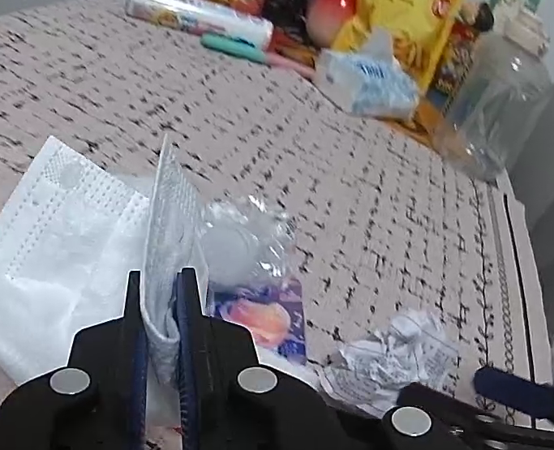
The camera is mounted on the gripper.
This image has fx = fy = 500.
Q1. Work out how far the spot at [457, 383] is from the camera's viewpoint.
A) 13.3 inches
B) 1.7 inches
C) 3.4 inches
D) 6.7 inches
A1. A)

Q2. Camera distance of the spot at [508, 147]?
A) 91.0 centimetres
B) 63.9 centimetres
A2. B)

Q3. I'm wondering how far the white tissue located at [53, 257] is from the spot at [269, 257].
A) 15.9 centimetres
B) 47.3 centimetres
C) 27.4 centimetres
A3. A)

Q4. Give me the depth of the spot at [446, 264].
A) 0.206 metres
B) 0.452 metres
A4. B)

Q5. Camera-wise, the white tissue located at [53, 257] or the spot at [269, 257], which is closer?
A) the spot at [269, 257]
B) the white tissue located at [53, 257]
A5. B)

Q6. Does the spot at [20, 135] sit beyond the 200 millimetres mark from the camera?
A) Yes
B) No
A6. A)

